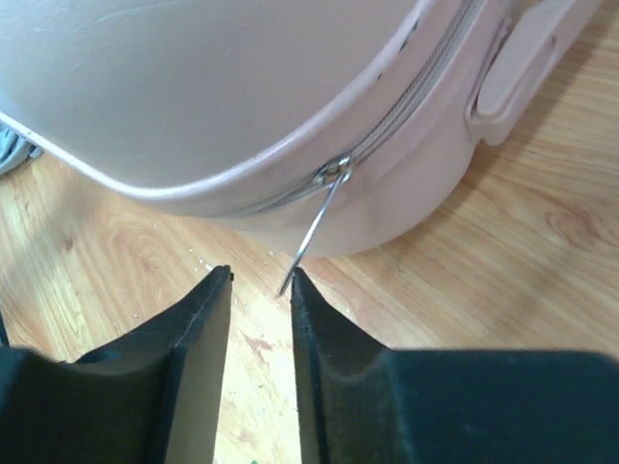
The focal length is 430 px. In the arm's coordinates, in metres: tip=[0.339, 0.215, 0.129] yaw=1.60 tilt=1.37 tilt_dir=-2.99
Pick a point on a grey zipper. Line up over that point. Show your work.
Grey zipper: at (402, 110)
Where the gripper would land: (369, 338)
Offset right in the picture: about 0.057 m
Offset up in the picture: about 0.047 m
Picture right, in the arm's axes = (cos(yaw), sin(yaw)) = (cos(1.60), sin(1.60)) = (-0.029, 1.000)
Picture up, in the arm's axes = (-sin(yaw), cos(yaw)) = (-1.000, -0.029)
Move = offset right * picture right + offset up * picture up = 0.057 * (-0.029, 1.000) + 0.047 * (-1.000, -0.029) = (-0.049, 0.056) m
Target = tip + move = (0.339, 0.215) + (-0.049, 0.056) = (0.290, 0.271) m
Length of the move = sqrt((-0.049)^2 + 0.056^2) = 0.074 m
Lined up already (within 0.02 m)? 0.074 >= 0.02, so no
